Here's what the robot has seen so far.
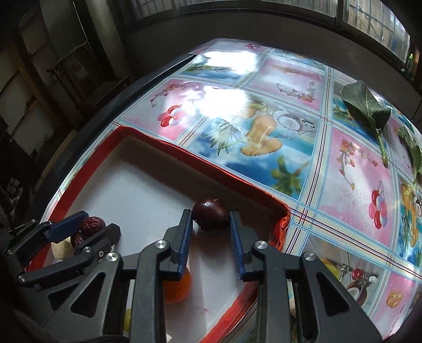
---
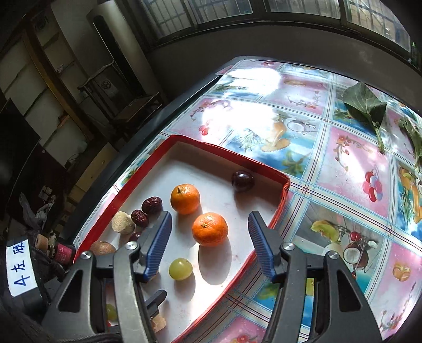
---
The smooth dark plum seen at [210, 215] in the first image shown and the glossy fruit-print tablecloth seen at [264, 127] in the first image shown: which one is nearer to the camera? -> The smooth dark plum.
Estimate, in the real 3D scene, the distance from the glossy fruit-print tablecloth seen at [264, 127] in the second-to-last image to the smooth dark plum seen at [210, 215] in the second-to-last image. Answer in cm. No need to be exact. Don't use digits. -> Twelve centimetres.
